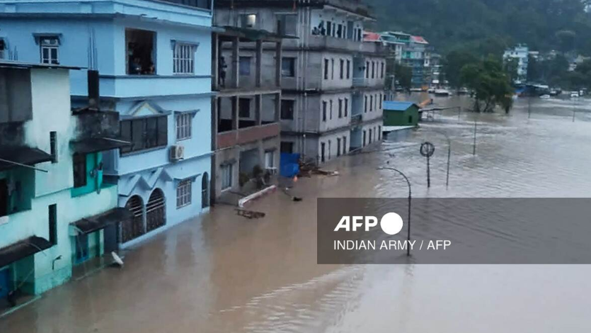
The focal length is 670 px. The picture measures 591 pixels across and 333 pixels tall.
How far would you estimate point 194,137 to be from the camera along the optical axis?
85.9 feet

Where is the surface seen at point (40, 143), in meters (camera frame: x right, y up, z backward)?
(-6.66, 0.60, -17.26)

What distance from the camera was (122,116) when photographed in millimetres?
21261

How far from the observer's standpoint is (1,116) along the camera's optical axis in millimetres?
16307

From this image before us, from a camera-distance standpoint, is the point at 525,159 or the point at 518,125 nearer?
the point at 525,159

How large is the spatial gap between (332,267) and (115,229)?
7.05 metres

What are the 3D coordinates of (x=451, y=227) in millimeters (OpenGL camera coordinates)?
(6199, -2412, -26923)

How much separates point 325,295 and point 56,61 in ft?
37.4

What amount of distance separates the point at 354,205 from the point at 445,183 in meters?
7.86

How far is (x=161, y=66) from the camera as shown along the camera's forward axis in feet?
76.9

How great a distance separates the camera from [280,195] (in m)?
31.5

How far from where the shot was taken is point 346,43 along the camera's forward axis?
4254 cm

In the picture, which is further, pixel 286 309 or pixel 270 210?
pixel 270 210

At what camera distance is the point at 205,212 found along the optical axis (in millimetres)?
27178

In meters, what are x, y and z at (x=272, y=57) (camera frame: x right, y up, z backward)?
(-1.30, 6.23, -38.07)

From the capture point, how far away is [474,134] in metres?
56.3

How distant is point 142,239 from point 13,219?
6.74 metres

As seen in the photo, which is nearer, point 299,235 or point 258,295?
point 258,295

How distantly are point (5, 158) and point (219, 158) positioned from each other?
1335 cm

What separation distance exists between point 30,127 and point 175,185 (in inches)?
334

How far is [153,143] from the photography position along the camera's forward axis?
76.2 feet

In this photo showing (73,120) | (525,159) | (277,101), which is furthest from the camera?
(525,159)

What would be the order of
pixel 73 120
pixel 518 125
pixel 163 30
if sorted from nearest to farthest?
pixel 73 120
pixel 163 30
pixel 518 125
